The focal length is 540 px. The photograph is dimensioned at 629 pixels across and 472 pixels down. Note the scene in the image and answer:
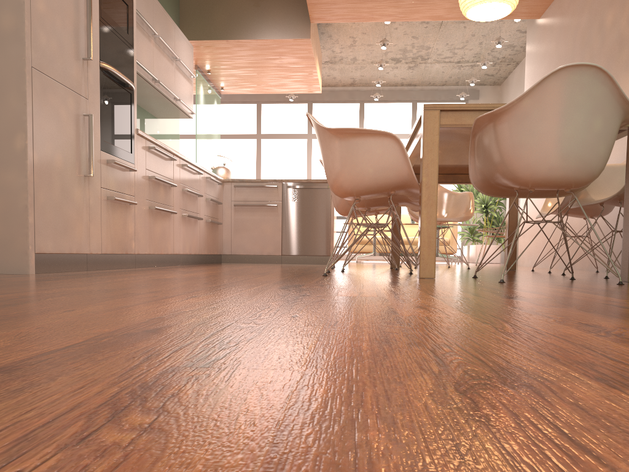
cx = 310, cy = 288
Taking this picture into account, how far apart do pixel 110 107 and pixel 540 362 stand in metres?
3.13

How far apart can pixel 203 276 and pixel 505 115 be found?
1.47m

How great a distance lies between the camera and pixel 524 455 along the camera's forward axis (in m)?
0.29

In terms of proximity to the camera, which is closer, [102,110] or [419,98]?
[102,110]

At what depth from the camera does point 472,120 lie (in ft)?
8.27

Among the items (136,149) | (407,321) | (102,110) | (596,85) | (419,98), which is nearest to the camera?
(407,321)

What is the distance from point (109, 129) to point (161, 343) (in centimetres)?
284

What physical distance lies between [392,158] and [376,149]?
0.31 feet

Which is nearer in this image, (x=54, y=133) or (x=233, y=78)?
(x=54, y=133)

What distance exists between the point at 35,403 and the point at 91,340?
274 millimetres

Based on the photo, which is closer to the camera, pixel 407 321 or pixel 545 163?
pixel 407 321

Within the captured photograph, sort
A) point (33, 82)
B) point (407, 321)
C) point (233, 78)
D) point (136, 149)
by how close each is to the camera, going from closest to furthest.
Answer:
1. point (407, 321)
2. point (33, 82)
3. point (136, 149)
4. point (233, 78)

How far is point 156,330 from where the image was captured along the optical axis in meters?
0.73

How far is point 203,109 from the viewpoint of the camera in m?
7.61

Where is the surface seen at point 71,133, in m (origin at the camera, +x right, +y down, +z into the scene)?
(-1.18, -0.77, 2.69)

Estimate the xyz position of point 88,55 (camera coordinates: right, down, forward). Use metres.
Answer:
(-1.14, -1.20, 2.78)

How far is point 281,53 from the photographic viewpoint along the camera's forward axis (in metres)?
6.82

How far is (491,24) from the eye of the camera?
7699 mm

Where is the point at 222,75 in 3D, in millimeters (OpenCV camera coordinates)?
(-1241, -3018, 7671)

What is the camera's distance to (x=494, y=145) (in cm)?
240

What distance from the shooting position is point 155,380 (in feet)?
1.46

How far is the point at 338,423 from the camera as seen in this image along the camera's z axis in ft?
1.11

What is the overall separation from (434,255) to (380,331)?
188 centimetres
